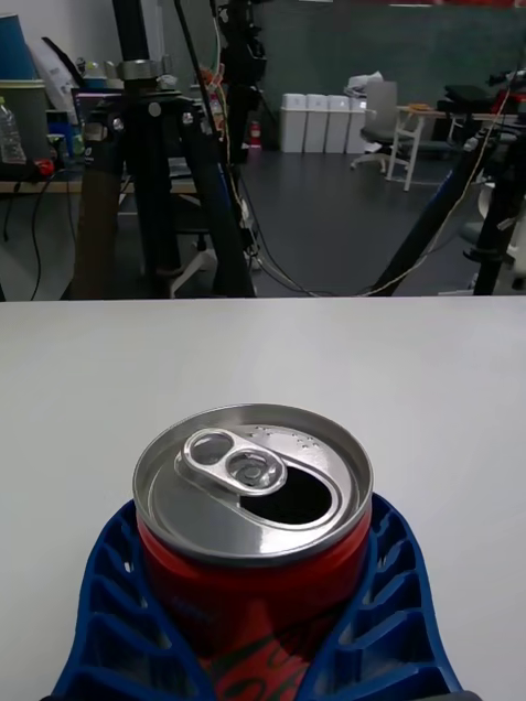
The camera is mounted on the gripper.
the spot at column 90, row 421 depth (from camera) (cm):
26
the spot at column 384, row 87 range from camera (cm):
491
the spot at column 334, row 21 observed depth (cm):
579
